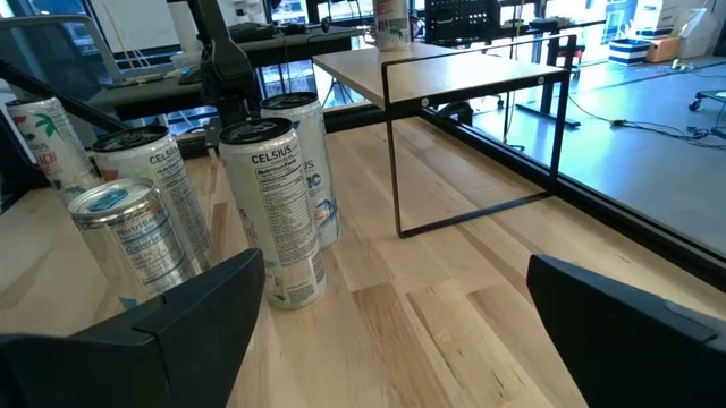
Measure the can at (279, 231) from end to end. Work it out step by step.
True span ≈ 16.2 cm
Edge pixels: (252, 120), (299, 308)
Span in the image = √((299 - 252)² + (308 - 120)²) = 194 px
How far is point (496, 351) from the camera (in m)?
0.27
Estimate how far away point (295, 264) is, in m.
0.30
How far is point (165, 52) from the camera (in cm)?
256.4
